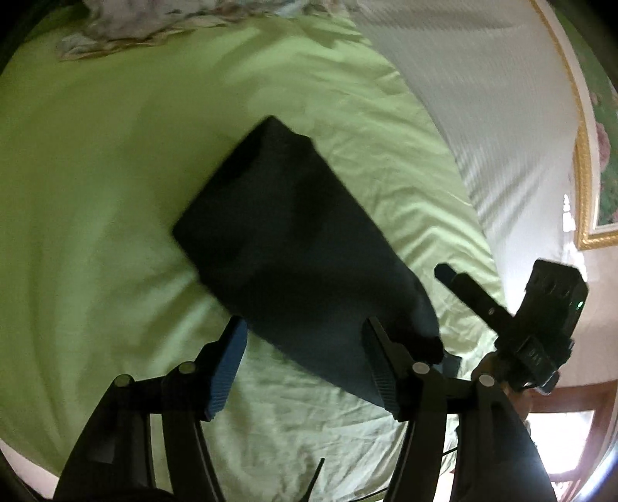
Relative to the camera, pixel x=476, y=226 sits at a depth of 47.5 cm.
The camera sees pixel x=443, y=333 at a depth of 35.8 cm.
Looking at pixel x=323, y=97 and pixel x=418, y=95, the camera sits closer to pixel x=323, y=97.
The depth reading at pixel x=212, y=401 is 6.5 cm.
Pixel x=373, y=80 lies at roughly 29.1 cm from the camera.
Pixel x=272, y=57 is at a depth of 19.1 cm.
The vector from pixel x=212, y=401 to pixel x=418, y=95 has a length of 50.4 cm.
